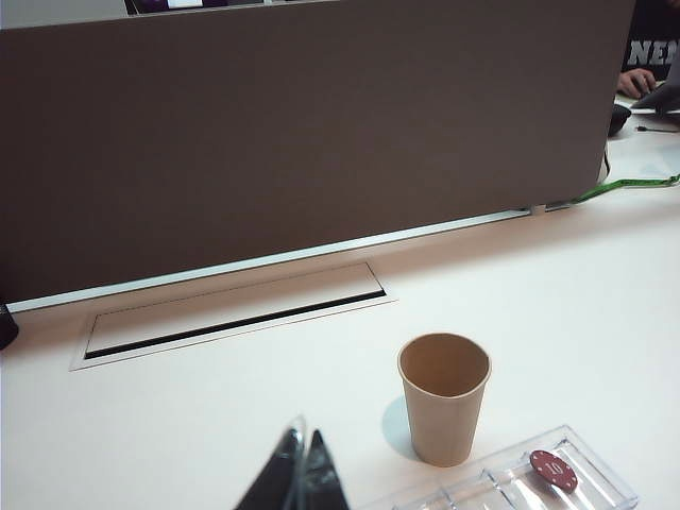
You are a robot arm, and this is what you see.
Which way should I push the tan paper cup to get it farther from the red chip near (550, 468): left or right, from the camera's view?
left
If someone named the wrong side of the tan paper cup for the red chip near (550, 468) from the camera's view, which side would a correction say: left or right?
right
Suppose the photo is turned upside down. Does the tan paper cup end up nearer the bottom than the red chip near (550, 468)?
yes
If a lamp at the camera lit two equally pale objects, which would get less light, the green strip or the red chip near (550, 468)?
the green strip
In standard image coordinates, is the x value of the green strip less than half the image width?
no
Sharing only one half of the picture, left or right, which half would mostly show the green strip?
right
